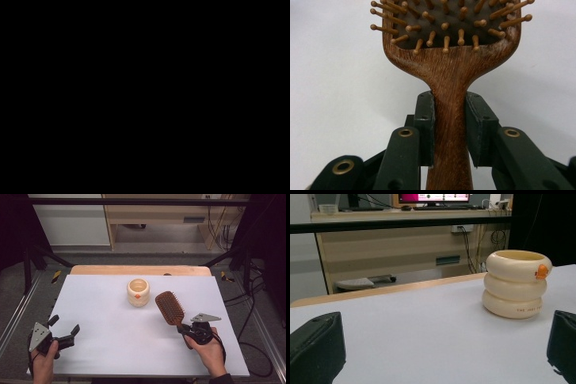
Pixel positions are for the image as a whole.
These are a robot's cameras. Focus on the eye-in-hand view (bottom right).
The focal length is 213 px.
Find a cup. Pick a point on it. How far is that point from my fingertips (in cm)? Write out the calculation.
Where the fingertips would meet: at (441, 320), depth ≈ 11.4 cm
Cup: at (515, 285), depth ≈ 33.2 cm
Forward = object depth − fingertip depth = 33.2 − 11.4 = 21.8 cm
Right of the fingertips ≈ 13.4 cm
Down from the fingertips ≈ -4.0 cm
Distance = √(forward² + right² + down²) = √(21.8² + 13.4² + (-4.0)²) = 25.9 cm
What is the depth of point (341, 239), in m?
1.32
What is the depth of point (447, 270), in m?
1.73
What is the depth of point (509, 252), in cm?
38.5
